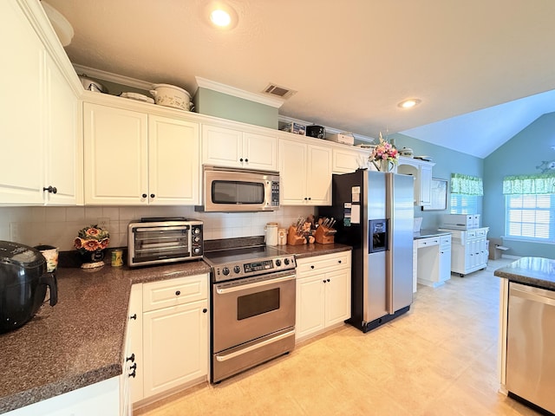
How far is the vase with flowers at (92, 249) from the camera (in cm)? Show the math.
Edges: (92, 224), (92, 268)
True size ≈ 33.8 cm
Apparent size = 268 − 224 = 44 px
Focal length ≈ 230 px
Distance = focal length × true size ÷ apparent size = 230 × 33.8 ÷ 44 = 176.7 cm
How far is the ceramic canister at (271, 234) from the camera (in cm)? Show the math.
Edges: (271, 222), (271, 246)
True size ≈ 28.6 cm
Apparent size = 246 − 222 = 24 px
Distance = focal length × true size ÷ apparent size = 230 × 28.6 ÷ 24 = 274.1 cm
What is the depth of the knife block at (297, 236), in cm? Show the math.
Edges: (294, 225), (294, 245)
True size ≈ 24.9 cm
Apparent size = 245 − 225 = 20 px
Distance = focal length × true size ÷ apparent size = 230 × 24.9 ÷ 20 = 286.4 cm
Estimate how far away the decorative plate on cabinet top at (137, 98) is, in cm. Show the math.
Edges: (120, 94), (154, 101)
True size ≈ 28.3 cm
Apparent size = √((154 − 120)² + (101 − 94)²) = 35 px
Distance = focal length × true size ÷ apparent size = 230 × 28.3 ÷ 35 = 186.0 cm
